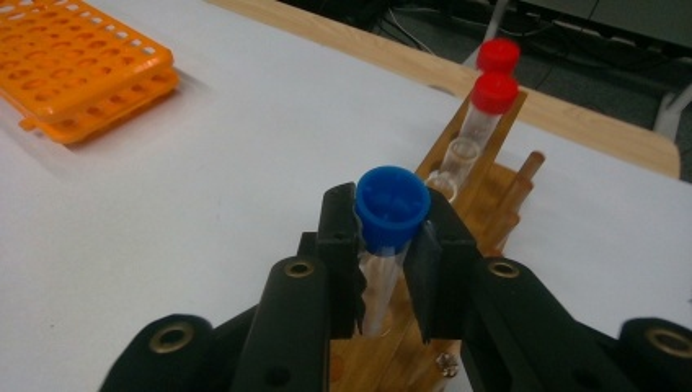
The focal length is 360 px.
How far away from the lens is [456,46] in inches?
65.27

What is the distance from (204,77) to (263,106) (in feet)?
0.284

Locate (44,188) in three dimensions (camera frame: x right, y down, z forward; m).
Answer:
(-0.244, -0.005, 0.286)

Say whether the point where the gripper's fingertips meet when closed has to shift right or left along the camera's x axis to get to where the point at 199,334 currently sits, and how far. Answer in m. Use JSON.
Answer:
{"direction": "left", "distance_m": 0.033}

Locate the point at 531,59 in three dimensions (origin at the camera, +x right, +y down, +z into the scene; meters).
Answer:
(0.847, -0.618, 1.606)

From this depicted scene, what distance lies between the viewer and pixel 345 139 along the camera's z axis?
333 millimetres

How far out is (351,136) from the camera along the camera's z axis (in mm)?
337

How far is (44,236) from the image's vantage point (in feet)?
0.852

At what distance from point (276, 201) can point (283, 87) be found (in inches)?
6.11

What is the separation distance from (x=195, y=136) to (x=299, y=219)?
0.455 ft

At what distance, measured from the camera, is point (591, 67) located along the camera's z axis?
1.577 meters

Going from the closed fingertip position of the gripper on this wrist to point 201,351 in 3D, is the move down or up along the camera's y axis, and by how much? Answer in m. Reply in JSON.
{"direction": "down", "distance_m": 0.018}

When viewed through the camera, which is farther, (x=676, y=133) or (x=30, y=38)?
(x=676, y=133)

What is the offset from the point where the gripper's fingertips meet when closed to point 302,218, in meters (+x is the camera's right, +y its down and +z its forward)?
(-0.042, 0.011, 0.164)

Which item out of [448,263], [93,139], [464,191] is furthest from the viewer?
[93,139]

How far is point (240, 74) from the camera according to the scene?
0.393 meters

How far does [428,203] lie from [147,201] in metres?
0.263

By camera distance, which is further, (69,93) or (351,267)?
(69,93)

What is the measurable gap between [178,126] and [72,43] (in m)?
0.129

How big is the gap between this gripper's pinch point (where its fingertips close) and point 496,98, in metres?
0.098

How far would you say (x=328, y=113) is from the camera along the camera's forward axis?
0.356 metres

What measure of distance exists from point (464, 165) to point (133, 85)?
0.982 feet

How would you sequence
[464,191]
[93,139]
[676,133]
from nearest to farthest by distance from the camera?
[464,191] → [93,139] → [676,133]

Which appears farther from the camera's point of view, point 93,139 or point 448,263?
point 93,139

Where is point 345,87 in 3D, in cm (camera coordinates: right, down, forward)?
(0.0, -11.7, 38.4)

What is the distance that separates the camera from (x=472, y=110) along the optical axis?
0.595ft

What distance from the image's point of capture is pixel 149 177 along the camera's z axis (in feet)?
0.975
